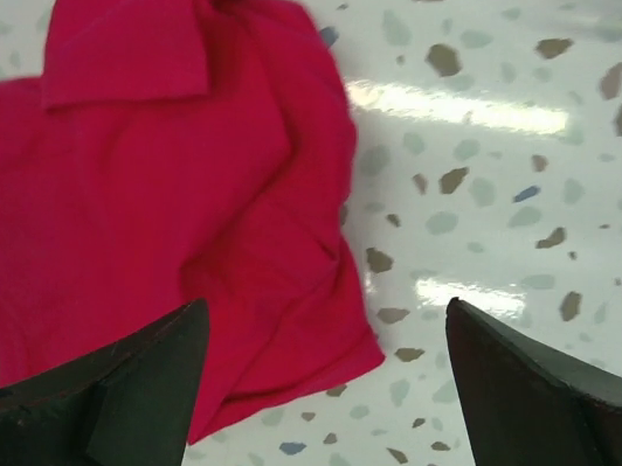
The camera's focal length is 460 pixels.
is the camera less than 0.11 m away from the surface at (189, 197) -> no
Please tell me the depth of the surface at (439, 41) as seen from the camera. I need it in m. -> ~0.268 m
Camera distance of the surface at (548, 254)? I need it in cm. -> ~28.4 cm
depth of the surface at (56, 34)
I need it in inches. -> ~10.3 in
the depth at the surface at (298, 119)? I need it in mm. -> ~256 mm
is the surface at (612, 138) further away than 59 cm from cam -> no
